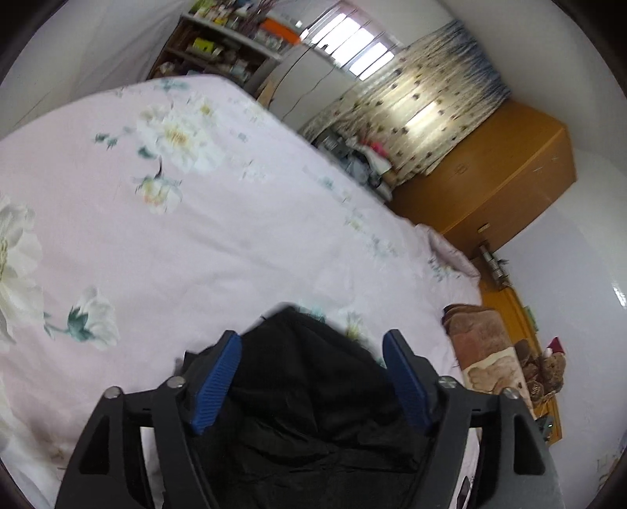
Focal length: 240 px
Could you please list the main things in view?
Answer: A black gripper with blue pads, black fabric, a floral bedsheet, a cluttered shelf, a window, a patterned curtain, wooden furniture, a folded brown blanket and stuffed toys.
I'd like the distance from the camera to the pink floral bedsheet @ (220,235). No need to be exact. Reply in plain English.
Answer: Relative to the camera, the pink floral bedsheet @ (220,235) sits at a depth of 35 centimetres.
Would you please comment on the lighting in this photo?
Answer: Daylight comes in through a bright, overexposed window, while the rest of the room is more softly lit.
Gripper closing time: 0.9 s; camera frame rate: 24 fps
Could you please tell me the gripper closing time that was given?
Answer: 0.9 s
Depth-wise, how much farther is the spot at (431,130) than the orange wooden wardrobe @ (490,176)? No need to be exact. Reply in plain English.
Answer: Along the optical axis, the spot at (431,130) is offset behind the orange wooden wardrobe @ (490,176) by 34 centimetres.
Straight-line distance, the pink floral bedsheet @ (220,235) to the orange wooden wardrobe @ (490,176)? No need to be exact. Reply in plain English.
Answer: The 3D distance between the pink floral bedsheet @ (220,235) and the orange wooden wardrobe @ (490,176) comes to 167 centimetres.
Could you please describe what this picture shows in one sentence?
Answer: A gripper with two blue-padded fingers is positioned at a piece of black fabric on a bed with a pale pink floral sheet, in a room with wooden furniture and a curtained window.
